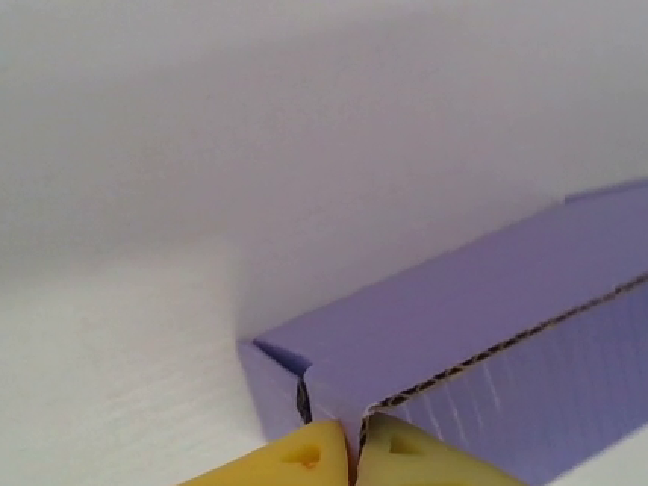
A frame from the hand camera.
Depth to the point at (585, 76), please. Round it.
Approximately 0.26 meters.

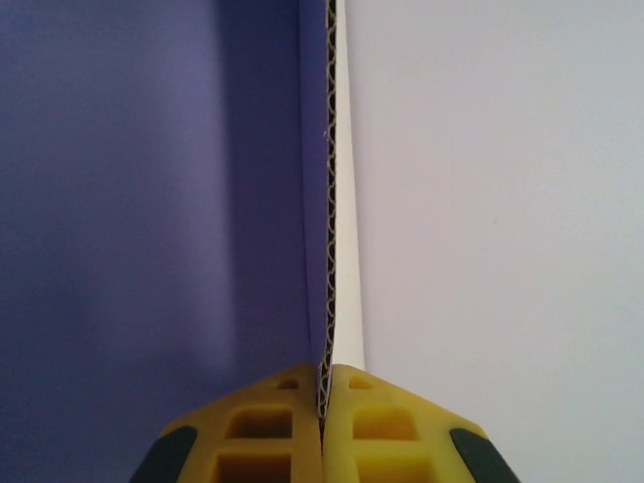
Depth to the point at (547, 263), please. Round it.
Approximately 0.46 meters.

